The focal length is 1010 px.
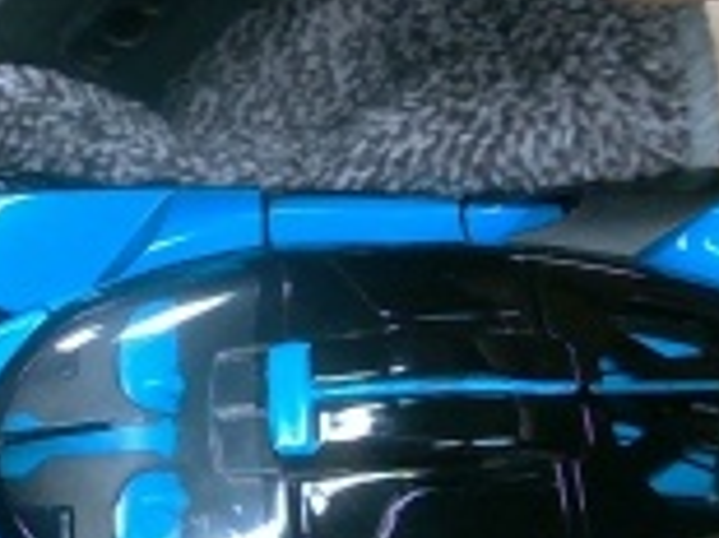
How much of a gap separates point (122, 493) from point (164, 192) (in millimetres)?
37

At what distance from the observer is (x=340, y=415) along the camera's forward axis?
96mm

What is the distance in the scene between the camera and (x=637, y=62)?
12.5 centimetres

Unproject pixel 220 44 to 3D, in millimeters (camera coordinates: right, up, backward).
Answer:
(-17, 28, -123)

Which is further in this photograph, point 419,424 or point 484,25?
point 484,25

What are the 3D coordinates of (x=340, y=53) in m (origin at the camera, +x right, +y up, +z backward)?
(-0.003, 0.027, -0.125)

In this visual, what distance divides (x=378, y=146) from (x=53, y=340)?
0.05 metres

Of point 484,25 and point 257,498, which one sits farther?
point 484,25

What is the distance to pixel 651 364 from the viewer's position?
0.10 meters

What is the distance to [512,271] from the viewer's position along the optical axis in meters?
0.11

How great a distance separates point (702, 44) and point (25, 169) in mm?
84

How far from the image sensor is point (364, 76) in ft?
0.41

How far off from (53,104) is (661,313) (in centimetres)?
7.3

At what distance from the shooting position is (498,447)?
9.8 cm

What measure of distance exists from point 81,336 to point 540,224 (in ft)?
0.18

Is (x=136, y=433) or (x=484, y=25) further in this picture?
(x=484, y=25)

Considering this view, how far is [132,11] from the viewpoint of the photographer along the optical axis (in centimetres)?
11.7

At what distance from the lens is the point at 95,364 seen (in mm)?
105

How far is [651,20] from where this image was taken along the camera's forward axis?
125 millimetres

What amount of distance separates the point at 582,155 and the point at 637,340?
0.100 ft

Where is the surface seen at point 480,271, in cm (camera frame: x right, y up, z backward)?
(1.3, 0.0, -11.0)
